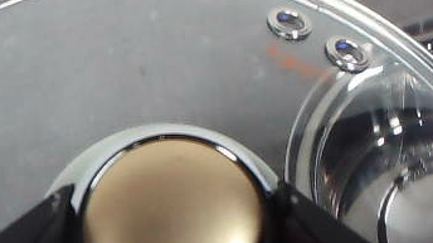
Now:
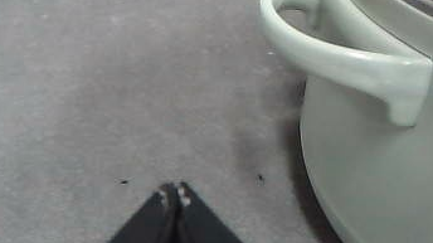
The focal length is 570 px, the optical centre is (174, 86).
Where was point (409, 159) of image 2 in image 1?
out of view
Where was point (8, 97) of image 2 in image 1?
hidden
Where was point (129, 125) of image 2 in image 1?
hidden
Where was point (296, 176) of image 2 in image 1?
out of view
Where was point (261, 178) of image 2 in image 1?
out of view
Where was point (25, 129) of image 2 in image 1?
out of view
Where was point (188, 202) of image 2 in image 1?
on the gripper
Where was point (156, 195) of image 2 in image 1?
on the gripper
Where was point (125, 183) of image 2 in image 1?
out of view
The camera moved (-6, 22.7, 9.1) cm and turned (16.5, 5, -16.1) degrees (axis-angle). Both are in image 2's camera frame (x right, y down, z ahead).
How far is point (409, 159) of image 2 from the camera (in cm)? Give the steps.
In image 1: out of view, so can't triangulate
Depth by eye ≈ 19.1 cm
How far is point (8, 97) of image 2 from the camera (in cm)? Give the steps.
In image 1: hidden, so can't triangulate
Depth by eye ≈ 37.4 cm
